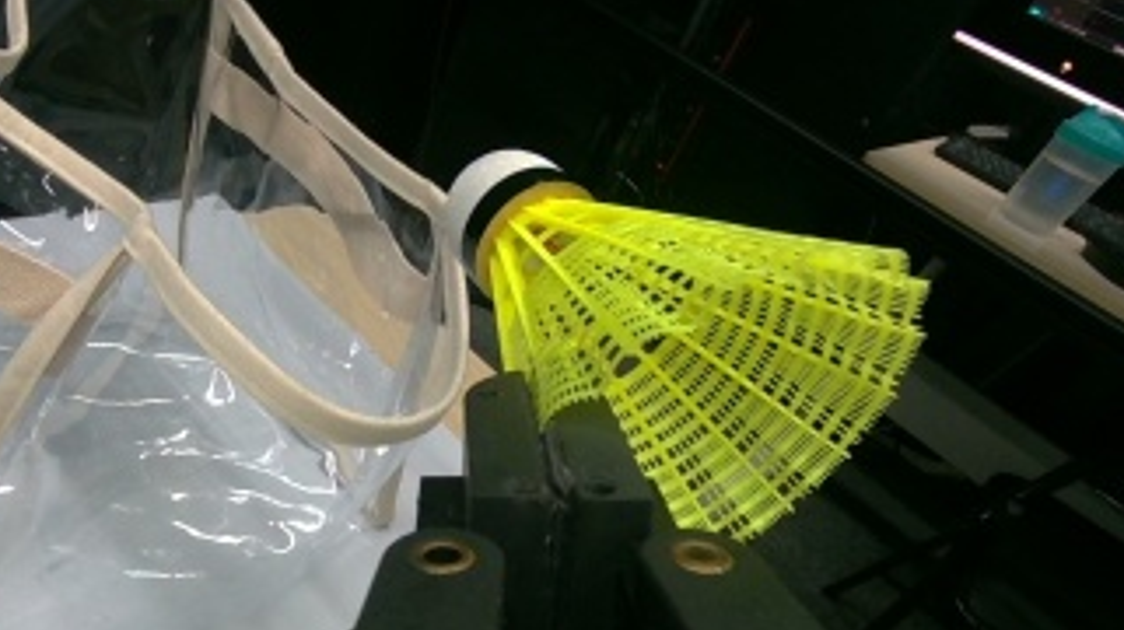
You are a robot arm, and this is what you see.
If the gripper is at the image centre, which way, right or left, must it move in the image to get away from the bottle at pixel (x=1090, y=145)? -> left
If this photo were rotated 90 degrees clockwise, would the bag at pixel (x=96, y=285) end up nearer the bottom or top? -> top
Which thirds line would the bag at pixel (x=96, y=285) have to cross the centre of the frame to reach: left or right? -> right
